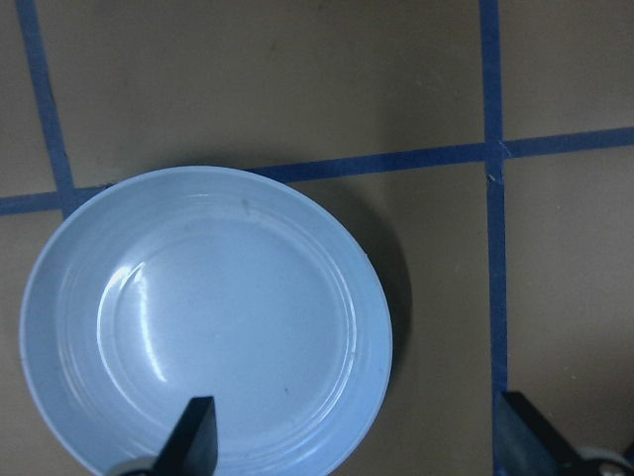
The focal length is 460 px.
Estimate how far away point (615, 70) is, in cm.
24.6
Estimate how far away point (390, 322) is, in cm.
24.6
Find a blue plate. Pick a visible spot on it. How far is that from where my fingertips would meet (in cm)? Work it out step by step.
Where the fingertips would meet: at (353, 407), depth ~ 16.0 cm
Blue plate: at (196, 280), depth ~ 26.2 cm
Forward = object depth - fingertip depth = 26.2 - 16.0 = 10.2 cm
Right of the fingertips ~ -8.3 cm
Down from the fingertips ~ -3.4 cm
Distance = sqrt(forward**2 + right**2 + down**2) = sqrt(10.2**2 + (-8.3)**2 + (-3.4)**2) = 13.6 cm
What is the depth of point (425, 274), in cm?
26.6
